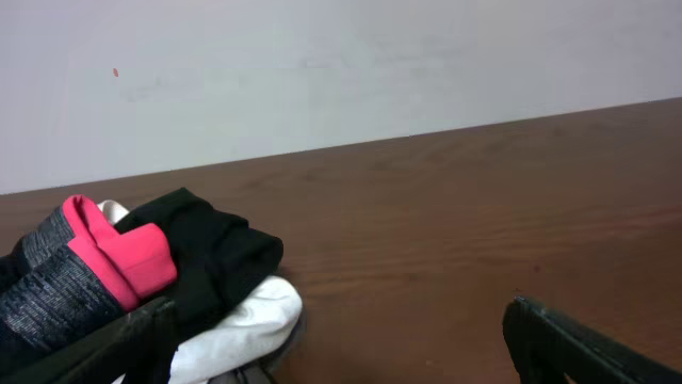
How far is pixel (453, 109) from where the picture was taken? A rough figure will do. Answer in a sentence.
The distance from the camera to pixel (453, 109) is 65 centimeters.
How far is pixel (260, 275) from where the picture was taken? A rough figure will do. Answer in a sentence.
The distance from the camera to pixel (260, 275) is 27 centimeters.
How far is pixel (533, 197) from where the picture was taken? A rough figure will do. Answer in a sentence.
The distance from the camera to pixel (533, 197) is 45 centimeters.
How far is pixel (556, 240) from where the picture was taken? A rough figure will do. Answer in a sentence.
The distance from the camera to pixel (556, 240) is 37 centimeters.
